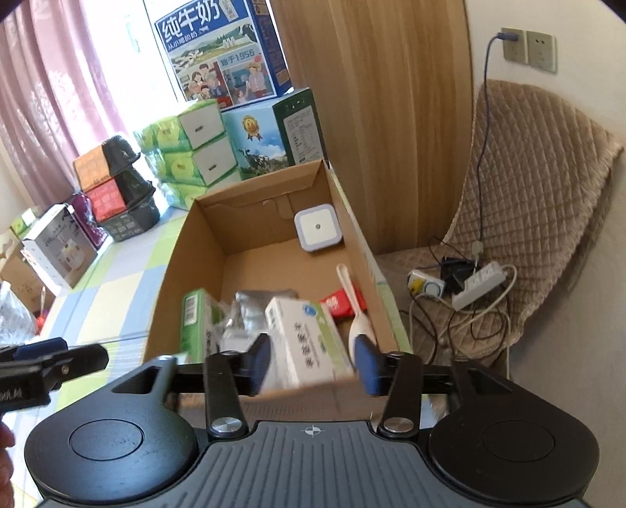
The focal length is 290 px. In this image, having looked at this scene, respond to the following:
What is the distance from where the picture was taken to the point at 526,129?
46.5cm

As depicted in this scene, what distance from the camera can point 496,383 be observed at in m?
0.070

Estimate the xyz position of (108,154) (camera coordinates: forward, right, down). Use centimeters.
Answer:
(52.8, -47.1, -28.0)

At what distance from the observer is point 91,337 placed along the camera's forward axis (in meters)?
0.467

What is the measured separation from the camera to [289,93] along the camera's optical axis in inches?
19.70

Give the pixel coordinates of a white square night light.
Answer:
[318, 228]

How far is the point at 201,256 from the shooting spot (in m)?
0.428

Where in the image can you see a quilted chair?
[540, 203]

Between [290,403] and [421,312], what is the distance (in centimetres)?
61.3

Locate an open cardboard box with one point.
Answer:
(184, 254)

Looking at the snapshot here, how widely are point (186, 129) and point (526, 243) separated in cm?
77.0

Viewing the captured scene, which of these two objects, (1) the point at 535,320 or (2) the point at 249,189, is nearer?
(2) the point at 249,189

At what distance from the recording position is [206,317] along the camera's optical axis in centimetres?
32.9

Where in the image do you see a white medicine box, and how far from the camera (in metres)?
(305, 344), 0.302 metres

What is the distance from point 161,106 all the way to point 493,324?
183.6 centimetres

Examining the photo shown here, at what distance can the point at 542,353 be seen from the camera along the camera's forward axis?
0.665 metres

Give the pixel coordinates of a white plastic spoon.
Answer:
(354, 309)

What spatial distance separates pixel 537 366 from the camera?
0.696 meters

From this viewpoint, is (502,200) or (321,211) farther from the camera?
(502,200)

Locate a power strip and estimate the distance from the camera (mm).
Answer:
(477, 289), 652 mm

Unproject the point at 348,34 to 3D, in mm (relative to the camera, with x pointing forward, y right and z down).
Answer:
(492, 81, -532)

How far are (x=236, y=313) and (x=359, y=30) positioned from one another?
0.637 m

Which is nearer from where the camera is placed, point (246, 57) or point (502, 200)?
point (246, 57)
